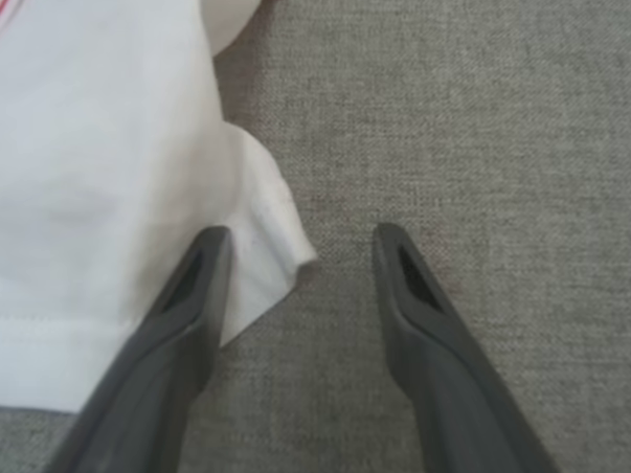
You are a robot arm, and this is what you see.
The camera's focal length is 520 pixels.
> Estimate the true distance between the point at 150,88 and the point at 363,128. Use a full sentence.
From the point at 150,88 to the point at 363,128 it is 4 centimeters.
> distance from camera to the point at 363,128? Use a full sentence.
The z-distance from the camera to the point at 363,128 is 11 centimeters.
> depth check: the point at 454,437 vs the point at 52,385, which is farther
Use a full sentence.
Of the point at 454,437 and the point at 52,385, the one with the larger depth is the point at 52,385.
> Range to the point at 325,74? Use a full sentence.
Measured from the camera, the point at 325,74 is 12 centimeters away.
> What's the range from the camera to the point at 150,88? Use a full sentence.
The point at 150,88 has a depth from the camera of 9 centimeters.
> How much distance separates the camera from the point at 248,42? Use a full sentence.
From the lens, the point at 248,42 is about 12 centimeters away.
